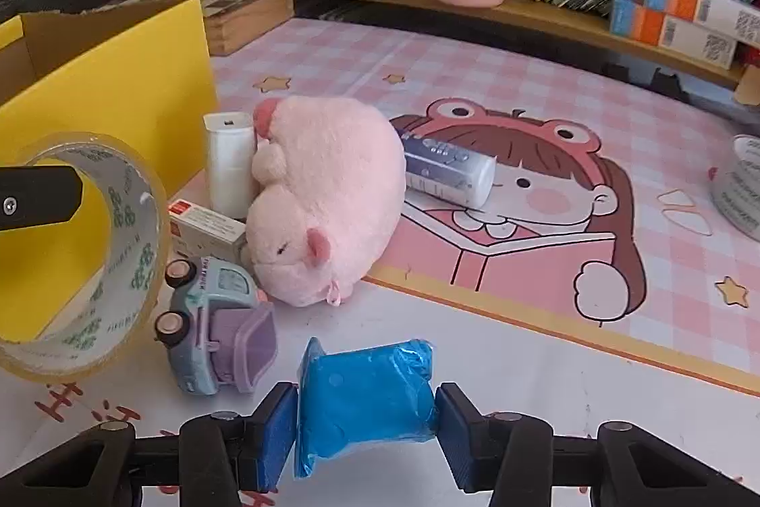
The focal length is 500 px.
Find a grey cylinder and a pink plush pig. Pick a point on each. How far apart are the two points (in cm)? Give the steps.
Grey cylinder: at (447, 167), depth ~ 28.2 cm
Pink plush pig: at (322, 204), depth ~ 22.0 cm
Offset in the image plane ~ 7.3 cm
Depth offset = 28.2 - 22.0 = 6.2 cm
Distance = sqrt(offset in the image plane**2 + depth offset**2) = sqrt(7.3**2 + 6.2**2) = 9.6 cm
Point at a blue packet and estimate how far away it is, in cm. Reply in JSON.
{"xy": [362, 400], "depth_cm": 12.9}
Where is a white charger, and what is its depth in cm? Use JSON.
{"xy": [227, 164], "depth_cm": 24.8}
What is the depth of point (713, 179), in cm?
33.0
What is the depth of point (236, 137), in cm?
24.3
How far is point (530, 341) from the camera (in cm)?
23.1
